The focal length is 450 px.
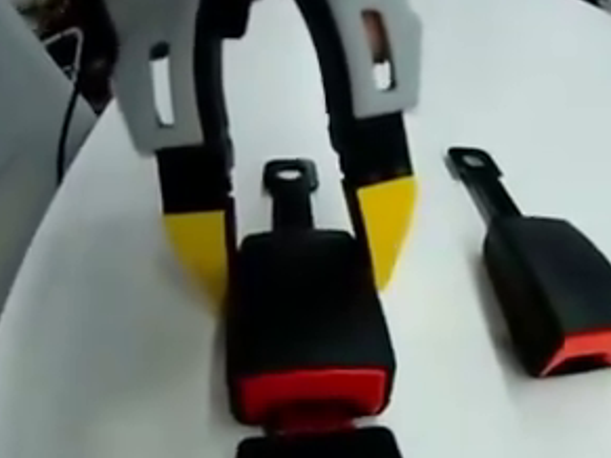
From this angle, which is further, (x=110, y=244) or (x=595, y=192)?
(x=595, y=192)

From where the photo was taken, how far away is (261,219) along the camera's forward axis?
0.212m

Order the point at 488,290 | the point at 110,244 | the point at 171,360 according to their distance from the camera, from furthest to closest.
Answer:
the point at 110,244
the point at 488,290
the point at 171,360

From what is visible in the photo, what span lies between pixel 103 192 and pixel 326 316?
0.168 meters

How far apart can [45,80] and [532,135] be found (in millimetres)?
354

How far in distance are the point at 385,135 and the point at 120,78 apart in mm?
85

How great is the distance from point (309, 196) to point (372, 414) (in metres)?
0.115

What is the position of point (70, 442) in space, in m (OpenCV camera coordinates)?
(-0.084, 0.071, 0.127)

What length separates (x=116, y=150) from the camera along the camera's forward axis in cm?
27.0

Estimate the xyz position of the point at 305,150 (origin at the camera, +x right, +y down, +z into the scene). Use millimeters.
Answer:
(0, -47, 259)

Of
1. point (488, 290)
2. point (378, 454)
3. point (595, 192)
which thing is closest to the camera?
point (378, 454)

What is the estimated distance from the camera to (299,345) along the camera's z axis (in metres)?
0.122

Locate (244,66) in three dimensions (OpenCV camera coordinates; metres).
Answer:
(-0.053, -0.145, 0.372)

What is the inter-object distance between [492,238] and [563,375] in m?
0.065

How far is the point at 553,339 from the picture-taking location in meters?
0.131

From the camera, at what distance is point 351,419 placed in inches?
5.07

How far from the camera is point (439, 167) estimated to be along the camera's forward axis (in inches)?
9.80

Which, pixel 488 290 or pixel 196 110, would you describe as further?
pixel 488 290

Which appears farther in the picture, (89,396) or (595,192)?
(595,192)

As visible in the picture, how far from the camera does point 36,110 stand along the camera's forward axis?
0.267 meters

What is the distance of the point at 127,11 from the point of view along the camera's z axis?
0.115m

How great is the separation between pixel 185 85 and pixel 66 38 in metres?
1.706

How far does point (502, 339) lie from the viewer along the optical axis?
0.159 meters
